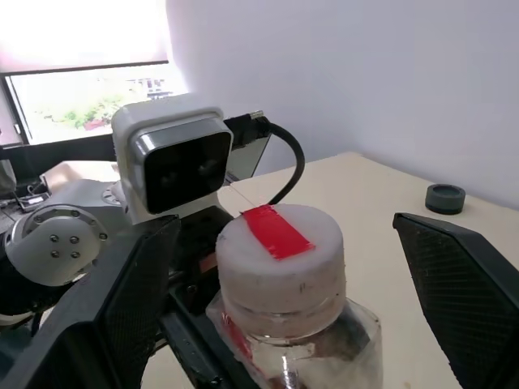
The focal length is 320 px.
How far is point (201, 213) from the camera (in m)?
0.171
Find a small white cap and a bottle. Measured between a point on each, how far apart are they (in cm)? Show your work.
Small white cap: pixel (290, 297), depth: about 8.4 cm
Bottle: pixel (287, 320), depth: about 8.7 cm
Gap across the image: about 0.7 cm
Depth gap = 8.7 - 8.4 = 0.3 cm
Straight-line distance = sqrt(gap across the image^2 + depth gap^2) = sqrt(0.7^2 + 0.3^2) = 0.8 cm
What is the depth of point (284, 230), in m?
0.096
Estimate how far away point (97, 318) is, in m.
0.056
